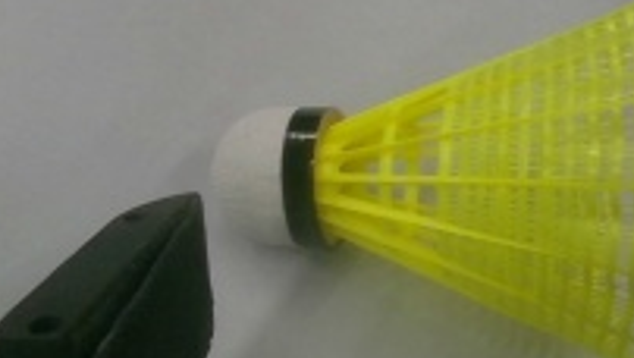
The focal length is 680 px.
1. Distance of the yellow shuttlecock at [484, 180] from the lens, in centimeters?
10.3 centimeters.
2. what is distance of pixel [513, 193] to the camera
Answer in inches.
4.0 inches.
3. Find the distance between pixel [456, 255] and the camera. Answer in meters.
0.108 meters.
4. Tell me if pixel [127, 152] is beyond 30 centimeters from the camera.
No.
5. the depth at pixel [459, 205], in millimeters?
106 millimeters.
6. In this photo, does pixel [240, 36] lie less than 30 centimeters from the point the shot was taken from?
Yes.
